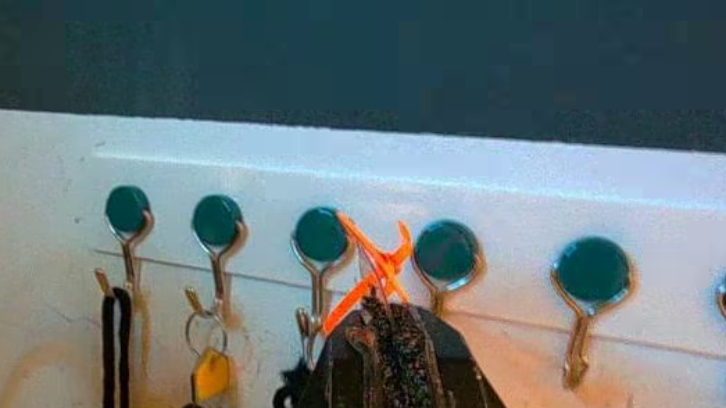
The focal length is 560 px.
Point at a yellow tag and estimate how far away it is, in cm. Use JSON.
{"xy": [213, 369], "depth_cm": 19.1}
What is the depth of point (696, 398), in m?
0.14
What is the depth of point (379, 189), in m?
0.17
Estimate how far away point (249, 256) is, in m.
0.19
